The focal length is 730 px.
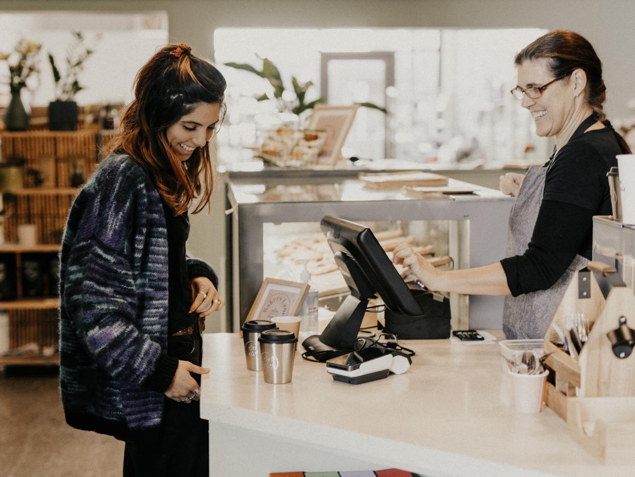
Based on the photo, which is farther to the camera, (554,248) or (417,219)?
(417,219)

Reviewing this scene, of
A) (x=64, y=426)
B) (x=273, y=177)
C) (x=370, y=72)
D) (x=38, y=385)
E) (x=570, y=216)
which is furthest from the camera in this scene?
(x=370, y=72)

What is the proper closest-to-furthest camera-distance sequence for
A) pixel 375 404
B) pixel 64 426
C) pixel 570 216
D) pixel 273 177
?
pixel 375 404 → pixel 570 216 → pixel 273 177 → pixel 64 426

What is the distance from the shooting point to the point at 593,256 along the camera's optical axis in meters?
1.79

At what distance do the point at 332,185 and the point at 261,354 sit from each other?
151 cm

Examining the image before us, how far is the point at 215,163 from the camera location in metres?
2.23

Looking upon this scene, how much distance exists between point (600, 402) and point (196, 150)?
1.22 m

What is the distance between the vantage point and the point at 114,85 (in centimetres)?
860

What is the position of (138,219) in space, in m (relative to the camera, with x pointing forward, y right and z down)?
(1.69, -0.42, -0.04)

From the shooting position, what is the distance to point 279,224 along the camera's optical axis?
2.36 metres

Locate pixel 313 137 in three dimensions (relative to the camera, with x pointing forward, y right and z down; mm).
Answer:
(3623, -22, -502)

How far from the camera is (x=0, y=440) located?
4.10 m

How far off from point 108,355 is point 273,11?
3.99 metres

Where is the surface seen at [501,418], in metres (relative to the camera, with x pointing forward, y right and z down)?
(1.52, 0.38, 0.37)

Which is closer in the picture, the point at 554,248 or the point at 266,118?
the point at 554,248

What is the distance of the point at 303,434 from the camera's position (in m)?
1.50

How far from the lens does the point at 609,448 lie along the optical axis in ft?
4.19

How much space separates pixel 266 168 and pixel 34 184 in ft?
8.16

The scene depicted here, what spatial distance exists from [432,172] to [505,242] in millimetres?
2242

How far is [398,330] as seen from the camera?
2153 mm

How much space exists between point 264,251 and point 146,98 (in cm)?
77

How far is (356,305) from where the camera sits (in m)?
1.91

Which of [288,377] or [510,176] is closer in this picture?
[288,377]
